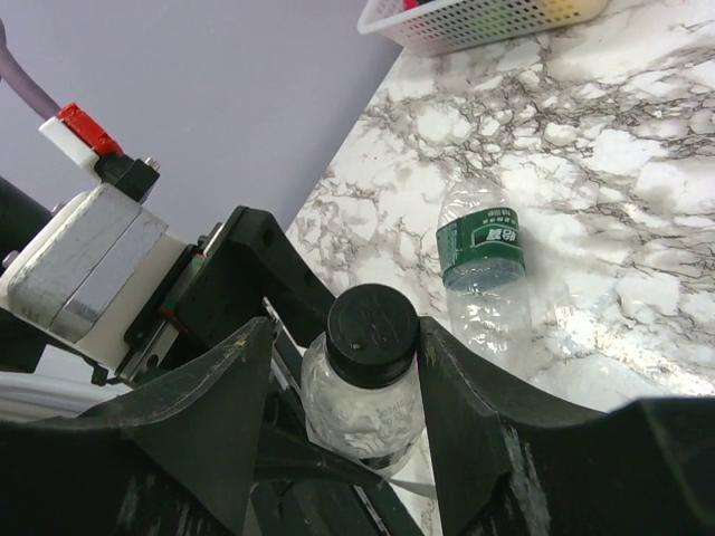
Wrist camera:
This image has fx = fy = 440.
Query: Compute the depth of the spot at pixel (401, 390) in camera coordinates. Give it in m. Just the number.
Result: 0.162
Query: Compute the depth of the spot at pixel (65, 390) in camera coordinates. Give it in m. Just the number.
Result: 0.425
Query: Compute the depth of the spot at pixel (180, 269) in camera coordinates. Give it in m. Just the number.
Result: 0.185
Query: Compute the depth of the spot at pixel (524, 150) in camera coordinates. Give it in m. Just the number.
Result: 0.448
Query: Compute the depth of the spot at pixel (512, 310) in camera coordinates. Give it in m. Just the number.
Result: 0.368
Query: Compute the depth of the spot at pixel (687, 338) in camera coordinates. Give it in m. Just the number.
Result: 0.284
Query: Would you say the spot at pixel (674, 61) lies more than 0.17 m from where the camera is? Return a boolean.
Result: True
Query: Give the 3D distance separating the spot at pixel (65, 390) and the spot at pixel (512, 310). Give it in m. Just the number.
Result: 0.429
